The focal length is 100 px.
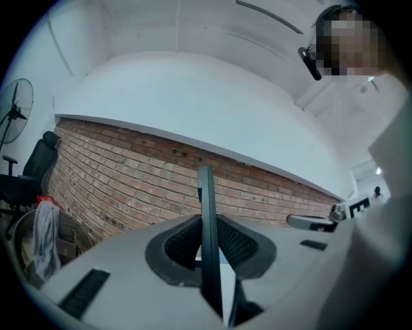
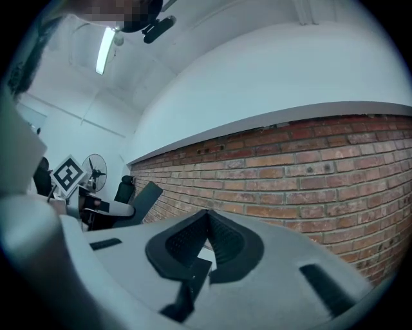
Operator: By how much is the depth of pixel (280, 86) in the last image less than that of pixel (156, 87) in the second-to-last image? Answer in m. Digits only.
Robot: 0.328
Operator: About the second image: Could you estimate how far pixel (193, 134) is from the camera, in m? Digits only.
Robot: 0.593
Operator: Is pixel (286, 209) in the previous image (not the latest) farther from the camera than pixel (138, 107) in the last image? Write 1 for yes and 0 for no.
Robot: 0
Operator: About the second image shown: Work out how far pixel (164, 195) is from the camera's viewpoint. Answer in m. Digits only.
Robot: 0.842
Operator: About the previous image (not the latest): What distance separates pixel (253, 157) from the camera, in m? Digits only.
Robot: 0.587
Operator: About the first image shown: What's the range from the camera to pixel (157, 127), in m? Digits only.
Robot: 0.531
